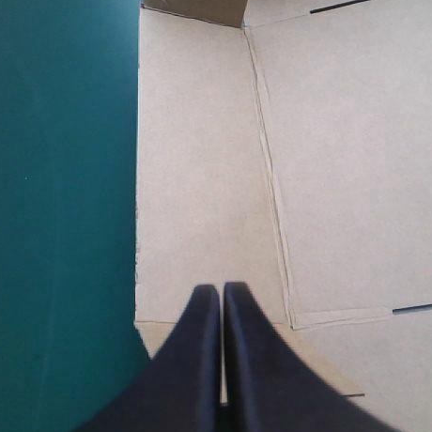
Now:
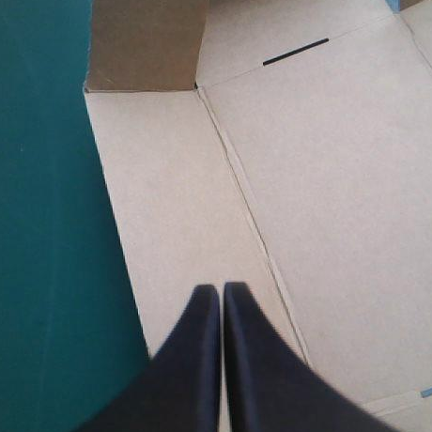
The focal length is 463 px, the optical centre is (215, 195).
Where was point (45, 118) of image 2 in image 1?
[51, 145]
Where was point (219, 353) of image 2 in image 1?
on the gripper
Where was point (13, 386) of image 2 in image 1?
[9, 421]
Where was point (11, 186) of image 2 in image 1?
[15, 212]
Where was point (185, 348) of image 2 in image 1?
on the gripper
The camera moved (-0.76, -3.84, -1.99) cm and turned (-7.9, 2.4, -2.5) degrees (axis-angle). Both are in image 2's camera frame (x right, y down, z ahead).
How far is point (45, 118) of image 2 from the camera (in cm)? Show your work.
Same point in image 1: (51, 145)
Lens distortion: small
Without the rotation = (51, 145) rotated by (7.9, -2.4, 2.5) degrees = (28, 70)
Disparity in y = 70 - 118 = -48 px
Pixels from centre = 70 - 195 = -125 px
Depth = (focal length × move down - pixels from centre × move ahead) / disparity = (463 × (-3.84) - (-125) × (-1.99)) / (-48) = (-1777.92 - 248.75) / (-48) = -2026.67 / (-48) = 42.2 cm
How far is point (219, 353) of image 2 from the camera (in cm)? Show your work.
Same point in image 1: it moves with the camera, so can't triangulate
Depth ≈ 9.7 cm
